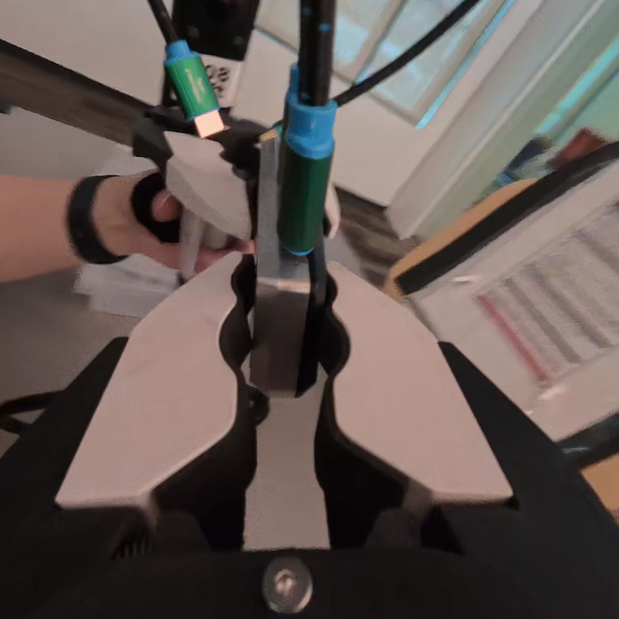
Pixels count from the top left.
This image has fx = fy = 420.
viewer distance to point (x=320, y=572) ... 0.05 m.
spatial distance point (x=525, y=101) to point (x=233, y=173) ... 3.80 m.
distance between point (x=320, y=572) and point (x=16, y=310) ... 0.46 m.
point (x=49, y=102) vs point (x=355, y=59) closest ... Point (x=49, y=102).
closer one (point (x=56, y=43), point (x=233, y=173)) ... Point (x=233, y=173).
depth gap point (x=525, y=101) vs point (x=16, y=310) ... 2.81 m.
